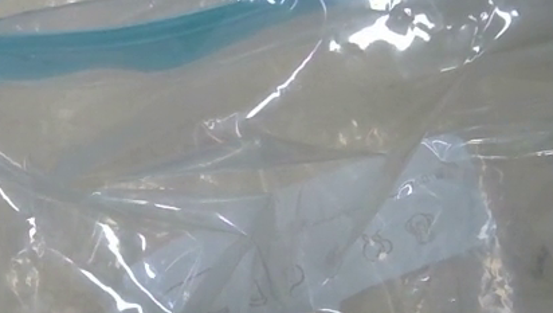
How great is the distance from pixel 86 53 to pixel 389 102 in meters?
0.110

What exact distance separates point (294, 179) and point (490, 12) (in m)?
0.091

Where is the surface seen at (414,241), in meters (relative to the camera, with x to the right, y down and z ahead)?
(0.045, 0.028, 0.195)

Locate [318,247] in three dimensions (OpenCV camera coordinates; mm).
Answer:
(14, 30, 193)

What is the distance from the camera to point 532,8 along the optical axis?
0.711 feet

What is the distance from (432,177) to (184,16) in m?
0.104

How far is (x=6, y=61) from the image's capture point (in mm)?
210

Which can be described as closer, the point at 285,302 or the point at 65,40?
the point at 285,302

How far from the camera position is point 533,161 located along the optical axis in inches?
7.99

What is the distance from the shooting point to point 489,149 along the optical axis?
20.3 cm

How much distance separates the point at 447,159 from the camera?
20.2 centimetres

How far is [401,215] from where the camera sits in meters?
0.197

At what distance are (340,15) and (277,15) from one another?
0.022m

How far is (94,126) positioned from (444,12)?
0.428 ft

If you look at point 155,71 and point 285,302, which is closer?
point 285,302

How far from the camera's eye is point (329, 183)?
7.84 inches

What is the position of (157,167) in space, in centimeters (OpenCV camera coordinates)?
(-4.2, 0.4, 20.1)

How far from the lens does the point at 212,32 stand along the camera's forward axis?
0.213 meters

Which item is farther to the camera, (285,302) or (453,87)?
(453,87)

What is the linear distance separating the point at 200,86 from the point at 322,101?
4.4cm

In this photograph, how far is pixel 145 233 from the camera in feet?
0.635
